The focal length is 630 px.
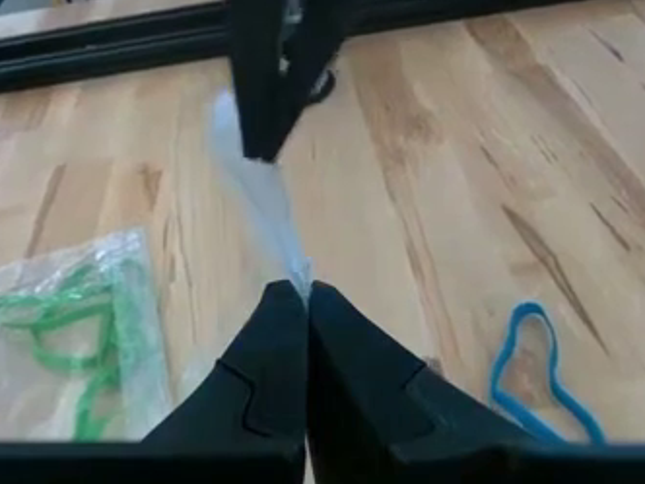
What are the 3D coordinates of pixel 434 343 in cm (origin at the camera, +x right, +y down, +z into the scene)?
(5.0, 4.6, 29.9)

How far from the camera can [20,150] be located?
17.54 inches

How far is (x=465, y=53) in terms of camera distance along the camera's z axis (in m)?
0.481

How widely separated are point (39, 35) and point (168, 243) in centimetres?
32.0

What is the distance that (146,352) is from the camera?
30.5cm

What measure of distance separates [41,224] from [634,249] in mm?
335

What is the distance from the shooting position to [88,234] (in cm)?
37.2

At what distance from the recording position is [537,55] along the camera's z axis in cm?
46.9

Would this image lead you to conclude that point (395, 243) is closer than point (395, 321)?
No

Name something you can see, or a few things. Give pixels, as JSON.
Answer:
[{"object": "clear bag", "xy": [278, 242]}]

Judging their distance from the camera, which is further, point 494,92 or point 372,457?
point 494,92

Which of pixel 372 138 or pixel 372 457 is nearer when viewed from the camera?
pixel 372 457

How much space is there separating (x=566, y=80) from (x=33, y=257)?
0.367 meters

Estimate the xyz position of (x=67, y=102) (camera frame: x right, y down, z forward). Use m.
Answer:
(-0.209, -0.114, 0.489)

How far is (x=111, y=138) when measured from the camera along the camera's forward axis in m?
0.445

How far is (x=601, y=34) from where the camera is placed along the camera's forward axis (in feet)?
1.583

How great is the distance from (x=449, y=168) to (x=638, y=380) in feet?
0.518

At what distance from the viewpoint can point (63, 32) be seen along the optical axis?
551mm
